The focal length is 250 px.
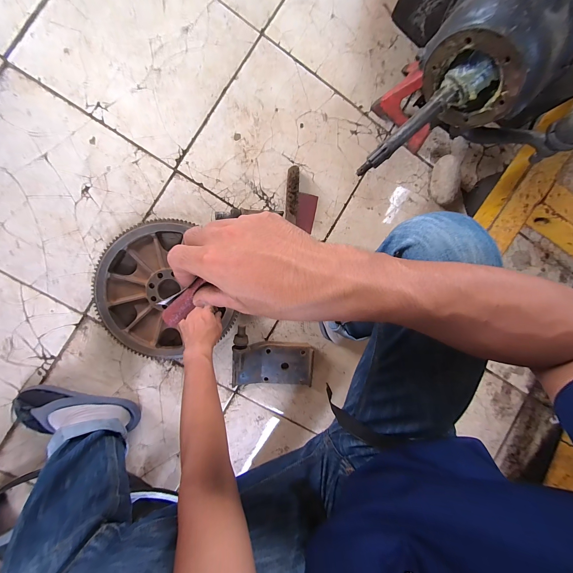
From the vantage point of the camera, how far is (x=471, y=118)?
41.8cm

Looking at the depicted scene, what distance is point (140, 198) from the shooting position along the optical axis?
0.605m

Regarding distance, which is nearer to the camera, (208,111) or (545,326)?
(545,326)

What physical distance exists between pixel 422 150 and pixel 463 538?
0.813 metres

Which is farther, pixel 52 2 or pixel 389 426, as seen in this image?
pixel 52 2

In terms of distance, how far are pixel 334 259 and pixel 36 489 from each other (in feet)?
1.598

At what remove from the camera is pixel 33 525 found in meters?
0.302

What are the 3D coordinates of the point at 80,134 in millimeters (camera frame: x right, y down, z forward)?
(-467, -346, 577)

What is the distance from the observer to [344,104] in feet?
2.192

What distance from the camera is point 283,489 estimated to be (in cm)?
36.8

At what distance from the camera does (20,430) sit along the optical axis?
0.583 metres

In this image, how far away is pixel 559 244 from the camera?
0.659 meters

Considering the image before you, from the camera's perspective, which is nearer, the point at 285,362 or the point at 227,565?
the point at 227,565

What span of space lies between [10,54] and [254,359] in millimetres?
853

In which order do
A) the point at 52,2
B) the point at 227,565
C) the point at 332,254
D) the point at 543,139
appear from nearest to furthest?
the point at 332,254 < the point at 227,565 < the point at 543,139 < the point at 52,2

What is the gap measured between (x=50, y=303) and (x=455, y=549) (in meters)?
0.797

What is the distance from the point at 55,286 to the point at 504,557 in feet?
2.683

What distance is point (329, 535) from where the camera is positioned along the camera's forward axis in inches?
11.29

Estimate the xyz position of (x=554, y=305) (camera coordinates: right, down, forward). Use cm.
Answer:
(19.7, 1.4, 18.5)

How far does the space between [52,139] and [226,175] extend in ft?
1.258

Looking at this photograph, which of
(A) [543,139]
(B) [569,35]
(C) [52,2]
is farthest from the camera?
(C) [52,2]

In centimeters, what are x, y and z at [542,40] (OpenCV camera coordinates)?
(31.6, -30.3, 31.0)

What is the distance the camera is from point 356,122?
2.223ft
